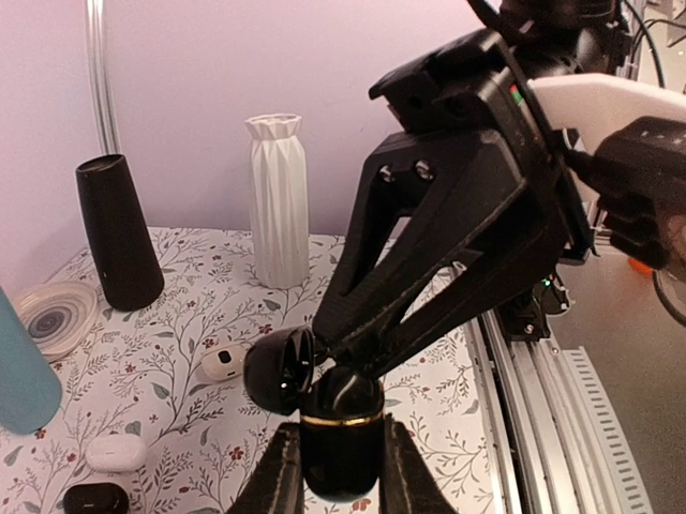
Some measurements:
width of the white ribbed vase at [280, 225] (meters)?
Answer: 0.077 m
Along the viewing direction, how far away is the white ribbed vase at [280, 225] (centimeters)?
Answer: 47.8 cm
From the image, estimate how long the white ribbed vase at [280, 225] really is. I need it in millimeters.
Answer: 245 mm
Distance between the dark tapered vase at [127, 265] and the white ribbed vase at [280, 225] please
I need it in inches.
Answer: 8.7 in
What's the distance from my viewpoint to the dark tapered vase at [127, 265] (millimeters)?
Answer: 440 mm
